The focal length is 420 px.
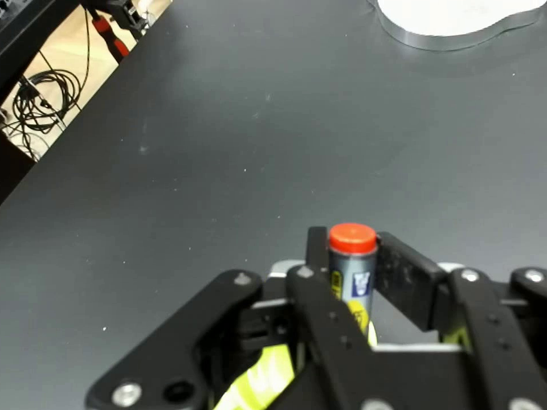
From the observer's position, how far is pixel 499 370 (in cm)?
7.8

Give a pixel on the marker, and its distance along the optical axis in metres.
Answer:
(357, 273), 0.152 metres

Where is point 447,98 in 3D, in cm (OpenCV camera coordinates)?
(16.4, -10.0, 39.4)

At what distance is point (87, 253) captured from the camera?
0.403m

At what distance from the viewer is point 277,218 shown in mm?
374

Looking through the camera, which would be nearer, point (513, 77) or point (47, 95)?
point (513, 77)

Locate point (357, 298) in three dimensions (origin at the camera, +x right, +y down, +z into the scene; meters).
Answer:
(0.031, 0.035, 0.155)

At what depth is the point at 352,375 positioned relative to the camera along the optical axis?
0.252 feet

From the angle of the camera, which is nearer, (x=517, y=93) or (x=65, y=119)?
(x=517, y=93)

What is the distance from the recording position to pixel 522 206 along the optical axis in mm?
330

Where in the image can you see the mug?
(260, 378)

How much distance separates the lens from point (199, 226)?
0.388 m

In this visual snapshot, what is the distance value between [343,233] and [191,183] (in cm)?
28.2

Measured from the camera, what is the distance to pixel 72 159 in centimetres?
46.9

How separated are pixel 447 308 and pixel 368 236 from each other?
0.055 metres

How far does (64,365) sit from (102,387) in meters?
0.323

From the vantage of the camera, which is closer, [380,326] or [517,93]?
[380,326]

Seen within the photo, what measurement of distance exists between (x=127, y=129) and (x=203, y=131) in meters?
0.094

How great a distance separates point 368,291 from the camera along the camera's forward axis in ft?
0.514
